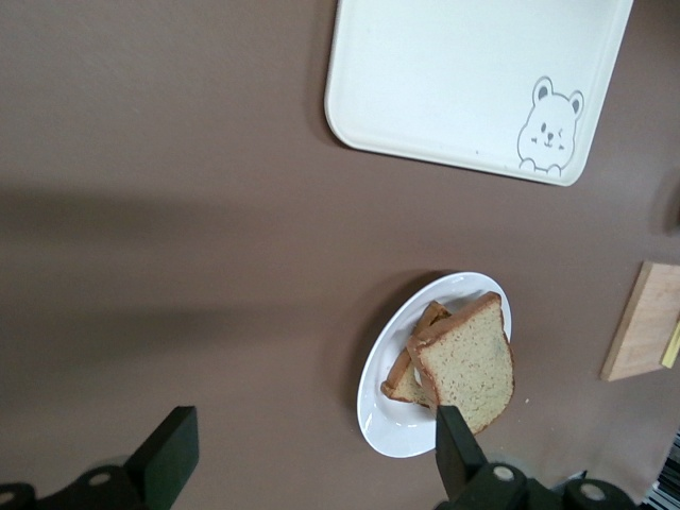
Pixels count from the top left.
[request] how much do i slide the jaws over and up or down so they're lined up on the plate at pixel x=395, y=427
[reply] Right: 6.8 cm, then down: 15.0 cm.
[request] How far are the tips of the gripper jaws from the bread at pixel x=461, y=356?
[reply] 28.3 cm.
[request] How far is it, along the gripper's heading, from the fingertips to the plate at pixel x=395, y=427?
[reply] 28.1 cm.
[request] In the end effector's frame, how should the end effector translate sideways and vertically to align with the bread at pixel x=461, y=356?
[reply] Right: 12.9 cm, then down: 5.7 cm.
